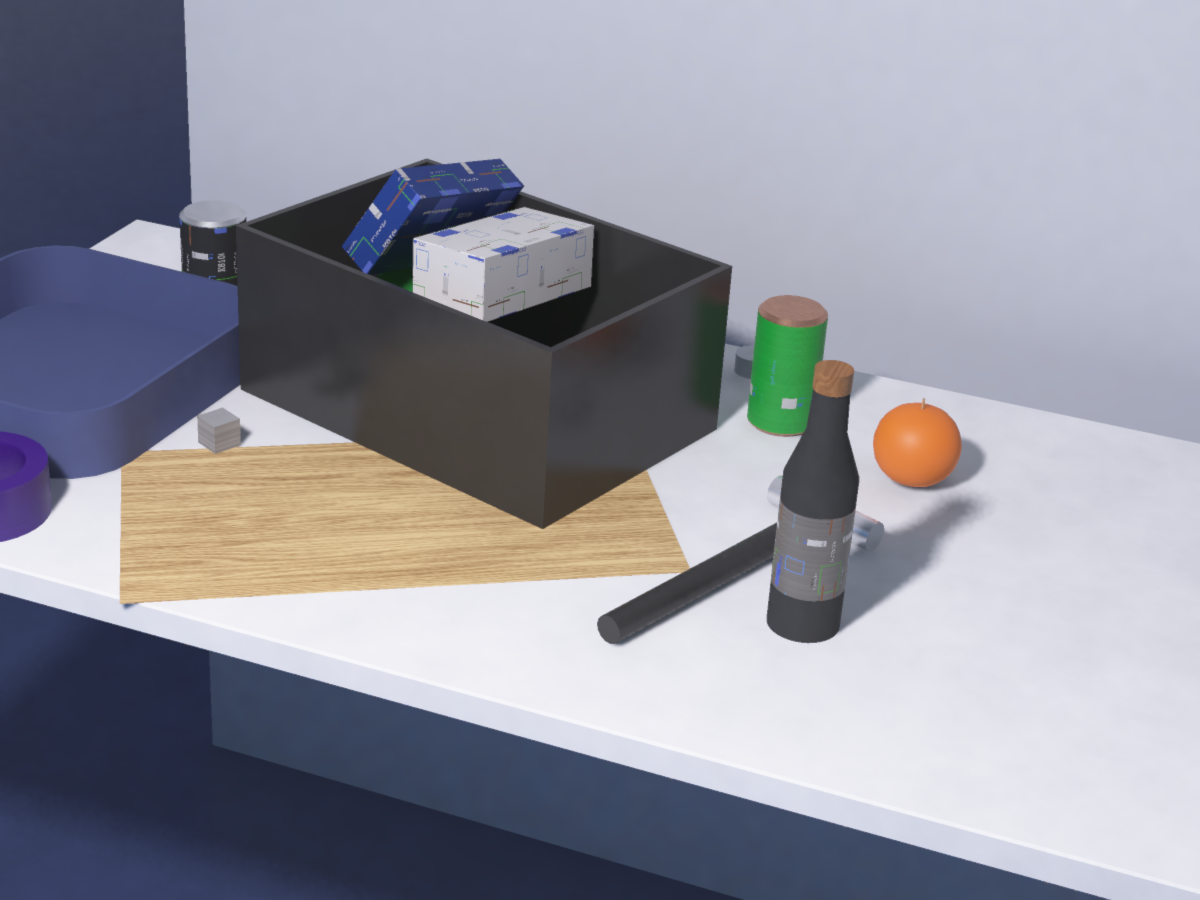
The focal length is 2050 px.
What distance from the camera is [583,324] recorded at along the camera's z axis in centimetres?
201.5

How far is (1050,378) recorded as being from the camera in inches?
85.57

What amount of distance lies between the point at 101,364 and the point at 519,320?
1.356ft

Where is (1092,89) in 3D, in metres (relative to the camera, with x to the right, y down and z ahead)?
(0.486, -0.356, 2.027)

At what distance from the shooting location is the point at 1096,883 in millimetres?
1431

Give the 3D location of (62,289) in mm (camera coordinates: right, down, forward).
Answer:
(-554, -166, 2116)

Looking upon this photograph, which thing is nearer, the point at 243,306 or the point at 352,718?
the point at 243,306

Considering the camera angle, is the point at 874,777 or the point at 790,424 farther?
the point at 790,424

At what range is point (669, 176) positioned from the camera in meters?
2.231

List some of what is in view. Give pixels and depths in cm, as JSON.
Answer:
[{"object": "cube", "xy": [219, 430], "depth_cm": 185.6}, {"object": "bin", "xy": [106, 351], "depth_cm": 202.8}]

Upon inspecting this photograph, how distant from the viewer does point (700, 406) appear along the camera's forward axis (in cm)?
192.3

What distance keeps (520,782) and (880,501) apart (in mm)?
976

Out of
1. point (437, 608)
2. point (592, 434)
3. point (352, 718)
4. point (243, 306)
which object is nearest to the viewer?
point (437, 608)

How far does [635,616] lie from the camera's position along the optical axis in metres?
1.628

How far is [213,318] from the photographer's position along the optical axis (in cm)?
206.1

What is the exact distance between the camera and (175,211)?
454.4cm

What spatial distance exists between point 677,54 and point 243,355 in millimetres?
573

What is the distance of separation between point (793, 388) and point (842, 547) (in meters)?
0.345
